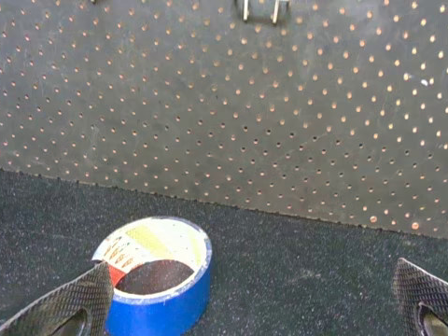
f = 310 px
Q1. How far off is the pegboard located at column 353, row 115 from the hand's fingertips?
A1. Roughly 26.2 cm

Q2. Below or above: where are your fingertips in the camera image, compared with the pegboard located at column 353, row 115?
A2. Below

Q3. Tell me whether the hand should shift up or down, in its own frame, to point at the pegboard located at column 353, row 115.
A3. Down

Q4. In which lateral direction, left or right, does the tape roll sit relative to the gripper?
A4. Left

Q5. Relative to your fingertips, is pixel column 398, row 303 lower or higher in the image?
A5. Lower

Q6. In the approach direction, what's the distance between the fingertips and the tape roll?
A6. Roughly 14.2 cm

